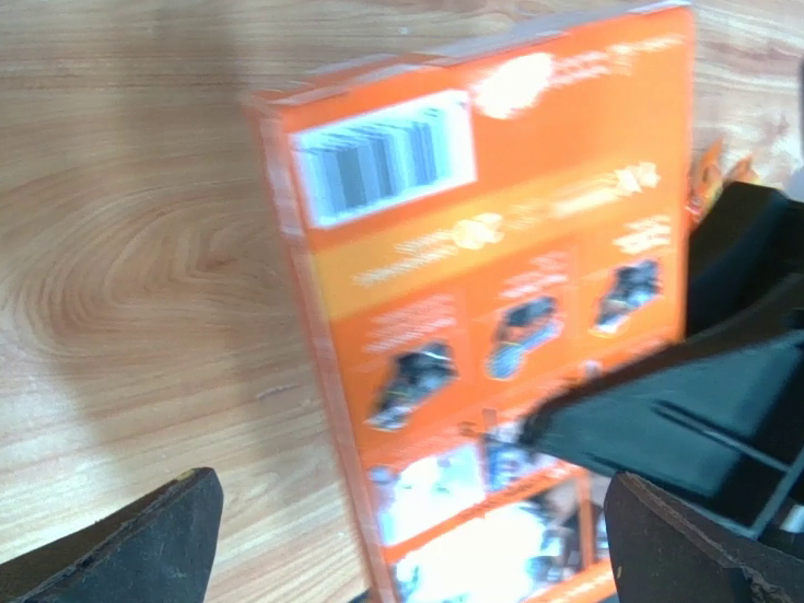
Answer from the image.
The camera sees the orange multi-pack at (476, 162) at a depth of 14.5 cm.
The left-right offset of the orange multi-pack with respect to the end effector is 1.3 cm right.
The side offset from the fingertips to the barcode works out to 0.6 cm left.
The range from the camera to the barcode is 13.6 cm.
